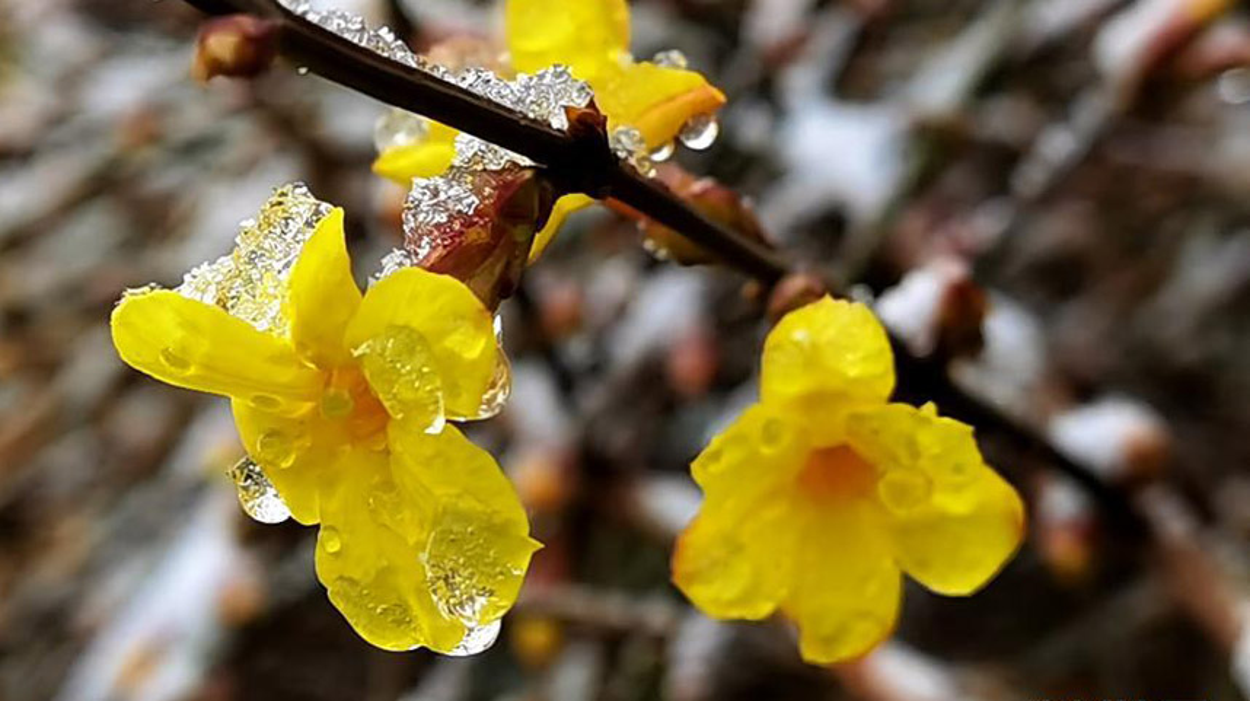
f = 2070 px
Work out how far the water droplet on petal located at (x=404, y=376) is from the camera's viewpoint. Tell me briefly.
That's 4.2 inches.
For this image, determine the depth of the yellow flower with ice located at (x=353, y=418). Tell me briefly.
The depth is 4.6 inches.
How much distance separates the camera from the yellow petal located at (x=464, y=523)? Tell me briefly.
Roughly 4.1 inches from the viewpoint.
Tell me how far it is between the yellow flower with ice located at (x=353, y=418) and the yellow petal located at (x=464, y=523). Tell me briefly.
Close to 0.5 inches.
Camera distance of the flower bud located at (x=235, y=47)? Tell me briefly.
About 3.9 inches.
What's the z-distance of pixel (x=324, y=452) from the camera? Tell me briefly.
4.5 inches or so.
